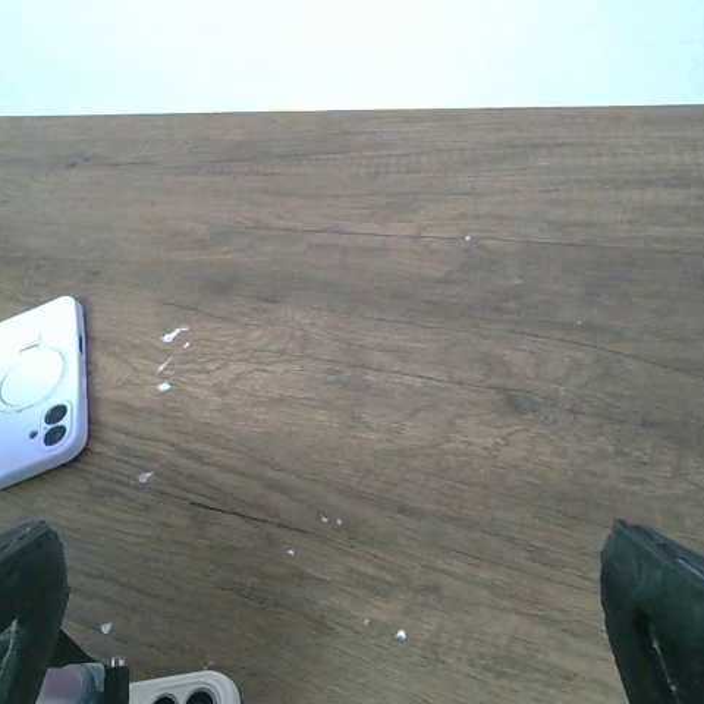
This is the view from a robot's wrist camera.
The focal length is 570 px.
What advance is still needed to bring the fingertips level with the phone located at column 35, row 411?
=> 259 mm
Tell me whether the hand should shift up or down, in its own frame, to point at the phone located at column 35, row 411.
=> down
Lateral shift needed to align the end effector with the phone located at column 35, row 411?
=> 201 mm left
